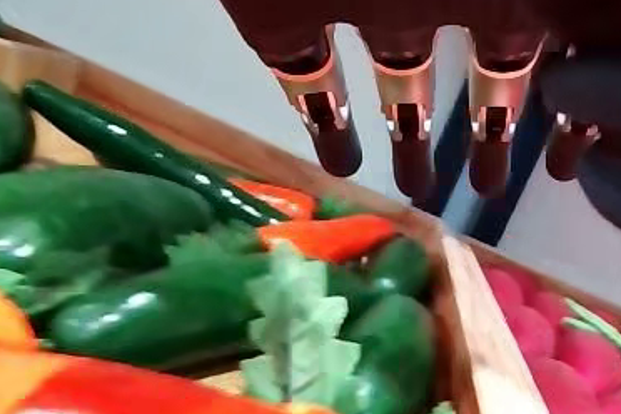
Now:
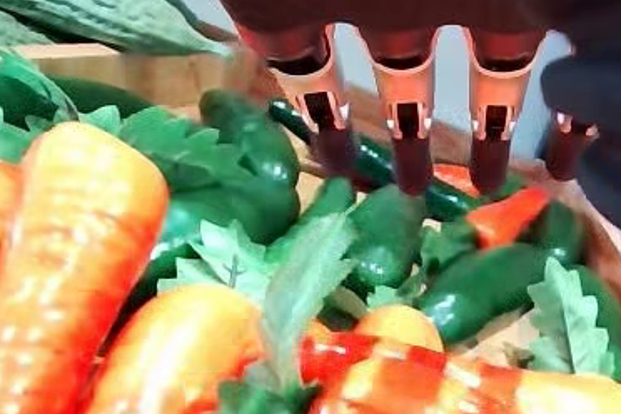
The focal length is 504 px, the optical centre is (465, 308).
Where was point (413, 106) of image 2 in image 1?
on the gripper
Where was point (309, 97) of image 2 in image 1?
on the gripper
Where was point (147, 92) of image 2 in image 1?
out of view
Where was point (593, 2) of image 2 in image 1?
on the gripper
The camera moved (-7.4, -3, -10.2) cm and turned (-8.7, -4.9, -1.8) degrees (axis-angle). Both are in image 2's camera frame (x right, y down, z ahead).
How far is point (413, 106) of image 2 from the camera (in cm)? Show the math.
Same point in image 1: it moves with the camera, so can't triangulate
Estimated depth ≈ 14.9 cm
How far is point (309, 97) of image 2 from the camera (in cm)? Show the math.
Same point in image 1: it moves with the camera, so can't triangulate
Estimated depth ≈ 13.6 cm
